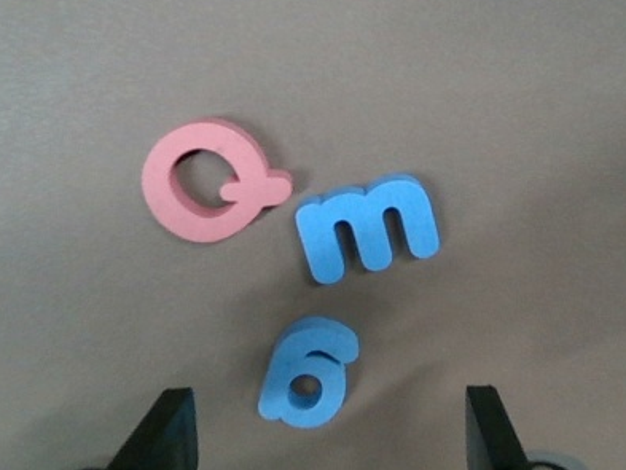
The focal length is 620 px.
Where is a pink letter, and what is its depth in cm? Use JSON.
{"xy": [257, 187], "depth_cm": 16.4}
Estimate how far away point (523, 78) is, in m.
0.170
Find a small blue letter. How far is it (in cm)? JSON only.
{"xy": [316, 346], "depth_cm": 17.8}
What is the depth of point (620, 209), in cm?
18.1
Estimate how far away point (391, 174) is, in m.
0.174
